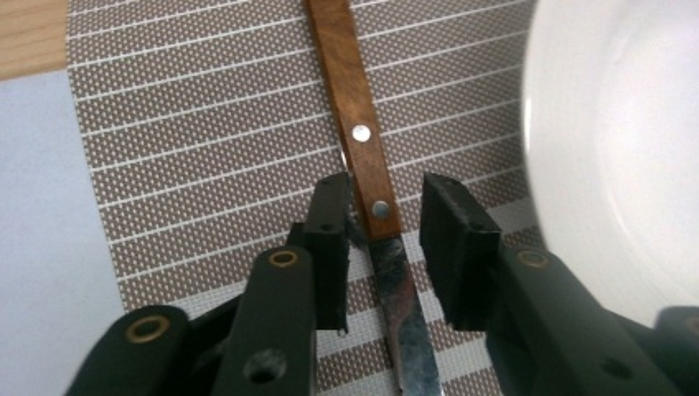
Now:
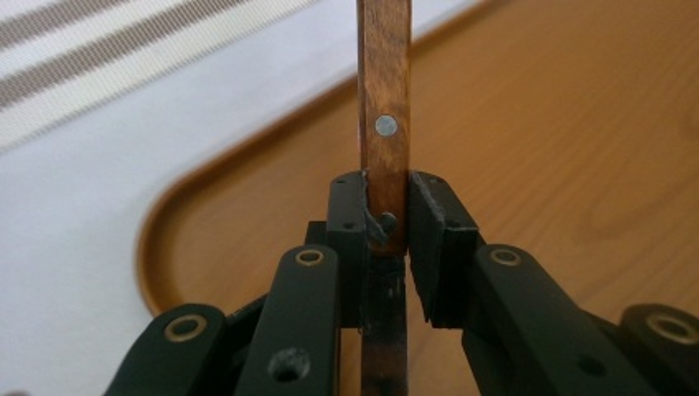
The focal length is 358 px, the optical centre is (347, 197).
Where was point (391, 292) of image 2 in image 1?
moved
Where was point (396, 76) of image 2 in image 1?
moved
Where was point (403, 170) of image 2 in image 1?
moved
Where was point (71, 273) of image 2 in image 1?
out of view
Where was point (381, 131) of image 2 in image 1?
moved
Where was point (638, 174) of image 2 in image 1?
out of view
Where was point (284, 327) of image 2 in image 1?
on the gripper
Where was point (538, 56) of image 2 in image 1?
out of view
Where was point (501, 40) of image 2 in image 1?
out of view
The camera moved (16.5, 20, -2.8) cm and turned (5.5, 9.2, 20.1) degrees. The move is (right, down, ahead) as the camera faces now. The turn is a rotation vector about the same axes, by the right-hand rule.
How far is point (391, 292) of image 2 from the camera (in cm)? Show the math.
Same point in image 1: it moved, so can't triangulate
Depth: about 9.9 cm
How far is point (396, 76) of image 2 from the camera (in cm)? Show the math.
Same point in image 1: it moved, so can't triangulate
Depth: about 9.7 cm
